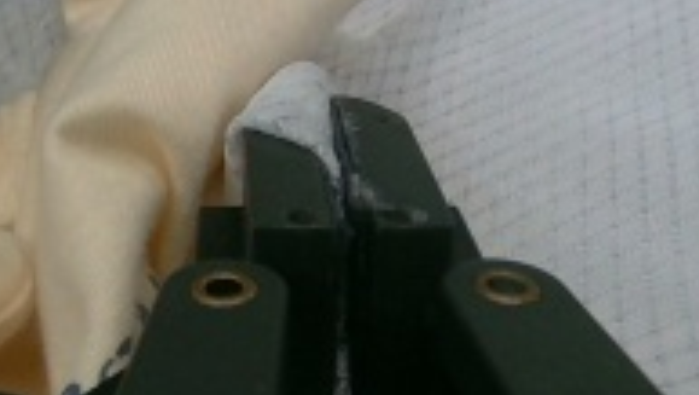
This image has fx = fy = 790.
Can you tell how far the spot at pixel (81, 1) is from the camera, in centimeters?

Looks like 18.9 cm.

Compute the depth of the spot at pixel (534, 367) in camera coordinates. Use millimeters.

It's 65 mm away.

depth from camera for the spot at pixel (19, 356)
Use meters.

Depth: 0.161 m.

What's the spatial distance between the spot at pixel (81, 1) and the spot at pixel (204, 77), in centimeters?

I'd say 8.1 cm.

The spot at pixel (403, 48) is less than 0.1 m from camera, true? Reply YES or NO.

NO.

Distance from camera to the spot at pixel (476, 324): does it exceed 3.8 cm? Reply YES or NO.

YES.

